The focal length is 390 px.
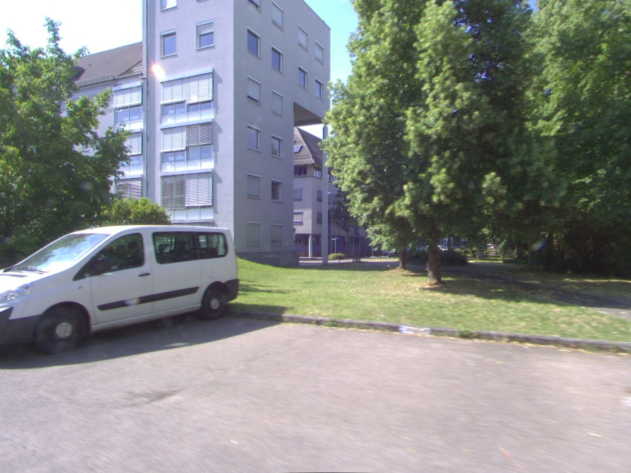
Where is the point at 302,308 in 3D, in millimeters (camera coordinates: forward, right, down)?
(8510, -282, 1523)

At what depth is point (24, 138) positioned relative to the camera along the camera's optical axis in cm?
1185

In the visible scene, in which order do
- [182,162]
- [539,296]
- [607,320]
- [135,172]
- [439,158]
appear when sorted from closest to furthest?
1. [607,320]
2. [439,158]
3. [539,296]
4. [182,162]
5. [135,172]

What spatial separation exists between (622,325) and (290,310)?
6.38 meters

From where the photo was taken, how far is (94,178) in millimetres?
13477

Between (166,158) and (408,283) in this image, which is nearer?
(408,283)

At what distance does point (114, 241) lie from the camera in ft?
21.2

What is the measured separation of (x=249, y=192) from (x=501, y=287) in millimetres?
16897

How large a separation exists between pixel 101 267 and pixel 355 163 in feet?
26.9

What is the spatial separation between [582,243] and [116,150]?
21.2m

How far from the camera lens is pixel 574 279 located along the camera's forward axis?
1636 centimetres

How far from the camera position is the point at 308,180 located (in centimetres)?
5272

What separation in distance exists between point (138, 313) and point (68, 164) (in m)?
11.0

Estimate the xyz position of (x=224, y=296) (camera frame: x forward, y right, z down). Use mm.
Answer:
(8504, -1981, 1265)

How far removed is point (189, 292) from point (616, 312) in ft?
31.5

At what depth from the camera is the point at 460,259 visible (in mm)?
27502

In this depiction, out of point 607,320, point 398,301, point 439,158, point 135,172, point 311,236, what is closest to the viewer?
point 607,320

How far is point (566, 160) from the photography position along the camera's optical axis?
12.7m

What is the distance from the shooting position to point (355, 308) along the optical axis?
8.61 m

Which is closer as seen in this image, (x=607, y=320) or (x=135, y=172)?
(x=607, y=320)

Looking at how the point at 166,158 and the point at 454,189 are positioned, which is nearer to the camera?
the point at 454,189

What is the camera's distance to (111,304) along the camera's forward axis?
6296 millimetres

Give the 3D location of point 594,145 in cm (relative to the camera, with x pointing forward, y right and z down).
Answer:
(1251, 915, -287)
